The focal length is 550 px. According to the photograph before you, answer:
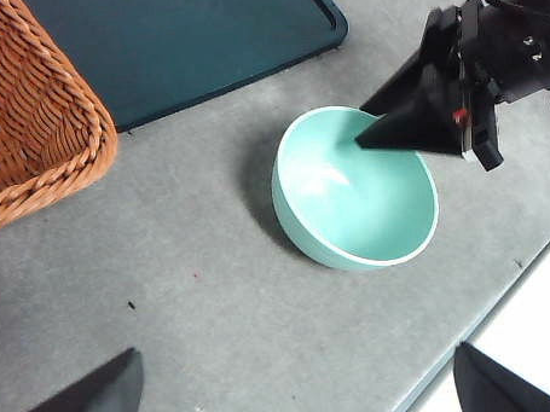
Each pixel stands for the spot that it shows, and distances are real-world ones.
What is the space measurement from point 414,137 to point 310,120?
7.2cm

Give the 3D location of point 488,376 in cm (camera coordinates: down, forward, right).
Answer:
(3.2, 10.0, 4.0)

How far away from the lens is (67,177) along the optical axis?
0.28 metres

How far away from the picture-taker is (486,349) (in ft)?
1.33

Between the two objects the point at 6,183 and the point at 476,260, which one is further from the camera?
the point at 476,260

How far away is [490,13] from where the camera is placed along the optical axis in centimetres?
33.0

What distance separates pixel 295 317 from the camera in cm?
36.2

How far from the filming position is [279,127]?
435 millimetres

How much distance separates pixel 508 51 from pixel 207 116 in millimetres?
209

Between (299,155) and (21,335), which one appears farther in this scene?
(299,155)

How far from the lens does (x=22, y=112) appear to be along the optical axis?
330mm

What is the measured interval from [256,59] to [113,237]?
0.648ft

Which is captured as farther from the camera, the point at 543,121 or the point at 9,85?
the point at 543,121

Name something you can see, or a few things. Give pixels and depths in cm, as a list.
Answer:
- tray [165, 17]: 44.0 cm

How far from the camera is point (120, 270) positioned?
1.097 feet

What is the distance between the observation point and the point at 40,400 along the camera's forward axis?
28.7 centimetres

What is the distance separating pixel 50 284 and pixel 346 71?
0.31m

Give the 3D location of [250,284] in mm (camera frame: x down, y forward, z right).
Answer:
(52, 361, -16)
